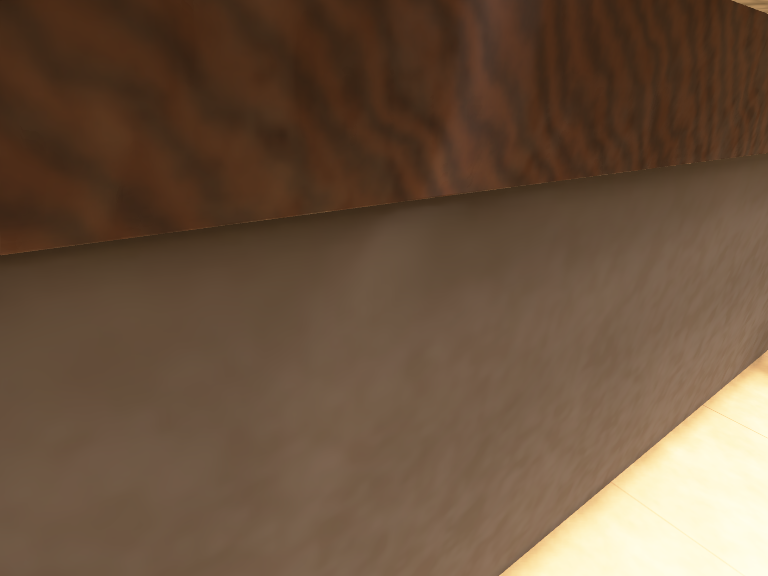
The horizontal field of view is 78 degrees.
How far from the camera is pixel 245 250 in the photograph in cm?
34.3

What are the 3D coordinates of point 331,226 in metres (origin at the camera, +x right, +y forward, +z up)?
(-0.042, 0.381, 0.049)

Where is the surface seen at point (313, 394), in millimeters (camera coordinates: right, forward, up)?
(-65, 440, -98)

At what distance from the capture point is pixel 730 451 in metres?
1.313

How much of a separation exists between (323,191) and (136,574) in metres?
0.350

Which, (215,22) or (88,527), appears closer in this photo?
(215,22)

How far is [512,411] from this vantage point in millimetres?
702

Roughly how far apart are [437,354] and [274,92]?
34.3 centimetres

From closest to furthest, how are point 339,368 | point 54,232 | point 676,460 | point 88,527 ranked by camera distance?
point 54,232 < point 88,527 < point 339,368 < point 676,460

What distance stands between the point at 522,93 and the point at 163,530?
1.536ft

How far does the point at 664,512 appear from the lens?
1.109 metres

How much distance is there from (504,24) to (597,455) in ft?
3.127

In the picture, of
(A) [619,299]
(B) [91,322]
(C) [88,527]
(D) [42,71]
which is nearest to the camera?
(D) [42,71]

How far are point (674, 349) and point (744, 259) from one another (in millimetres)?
306

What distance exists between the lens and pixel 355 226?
395 millimetres

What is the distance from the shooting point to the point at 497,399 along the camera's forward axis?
25.99 inches

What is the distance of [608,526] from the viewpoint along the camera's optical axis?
3.489 ft

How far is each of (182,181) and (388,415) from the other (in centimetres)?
34.7

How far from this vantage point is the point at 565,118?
447mm

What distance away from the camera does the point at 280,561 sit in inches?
19.82

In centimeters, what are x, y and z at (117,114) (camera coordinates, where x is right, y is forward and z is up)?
(-12.9, 23.1, 8.4)

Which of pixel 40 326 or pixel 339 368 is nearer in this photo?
pixel 40 326

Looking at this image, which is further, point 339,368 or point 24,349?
point 339,368
